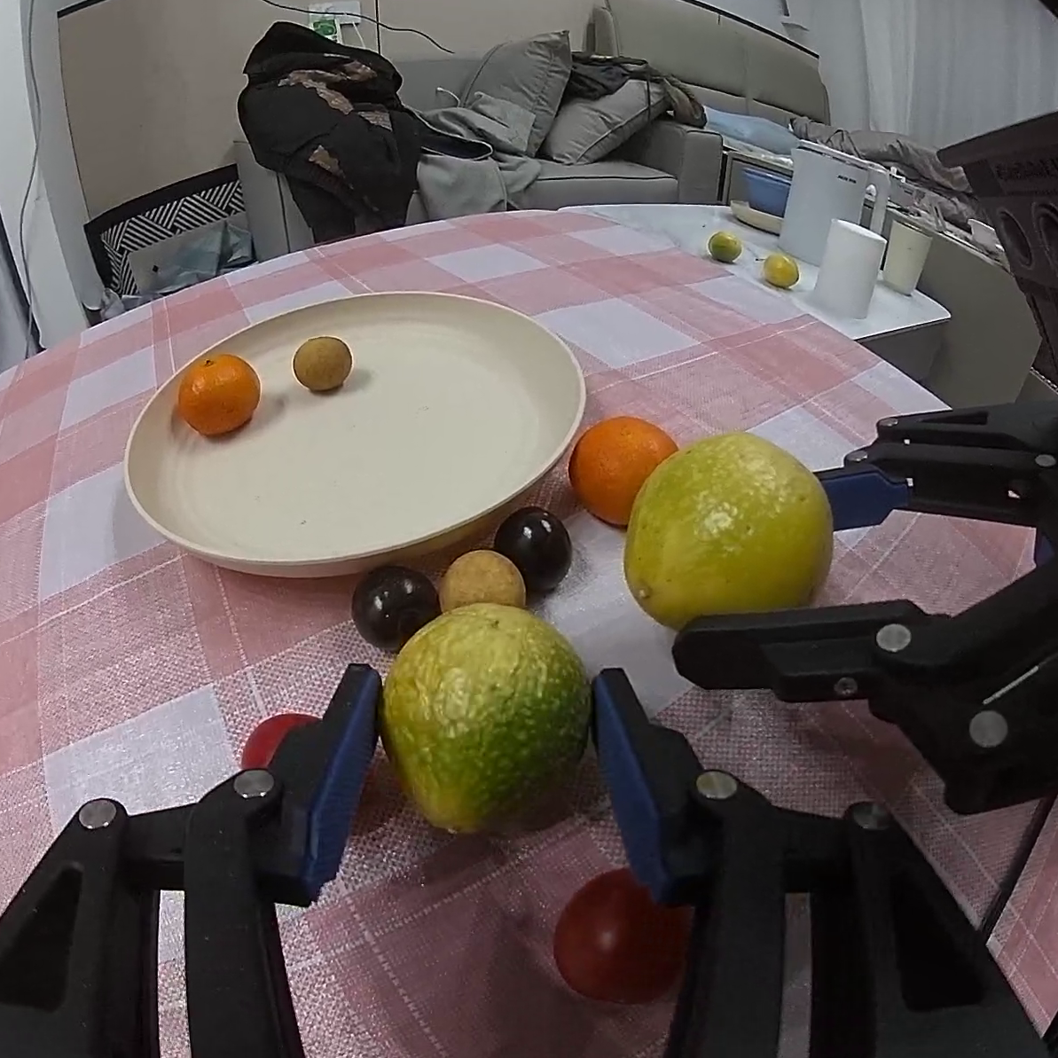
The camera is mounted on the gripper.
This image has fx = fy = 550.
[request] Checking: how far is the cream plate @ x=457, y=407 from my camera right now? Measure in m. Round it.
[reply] 0.24
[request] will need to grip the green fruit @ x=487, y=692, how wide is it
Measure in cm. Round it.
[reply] 5
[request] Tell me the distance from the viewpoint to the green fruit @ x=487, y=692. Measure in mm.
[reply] 103
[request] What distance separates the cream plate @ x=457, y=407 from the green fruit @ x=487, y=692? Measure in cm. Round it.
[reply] 16
